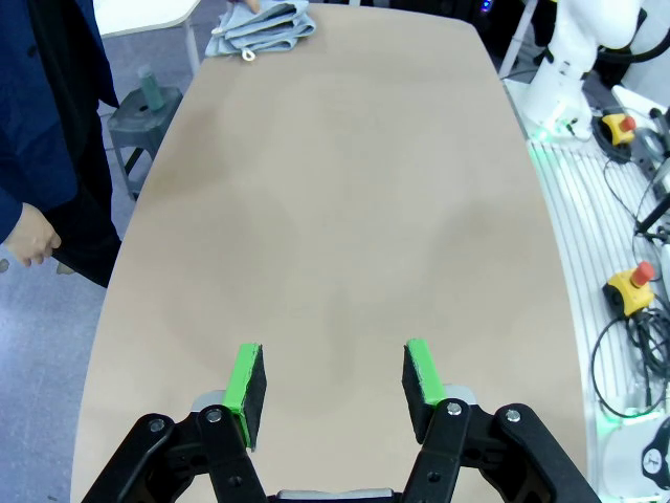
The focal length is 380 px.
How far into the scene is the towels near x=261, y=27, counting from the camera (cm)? 66.9 cm
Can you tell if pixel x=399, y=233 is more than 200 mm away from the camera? yes
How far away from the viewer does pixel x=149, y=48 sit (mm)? 2184 mm
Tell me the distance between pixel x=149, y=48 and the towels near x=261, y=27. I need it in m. 2.161 m
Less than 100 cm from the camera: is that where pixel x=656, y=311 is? yes
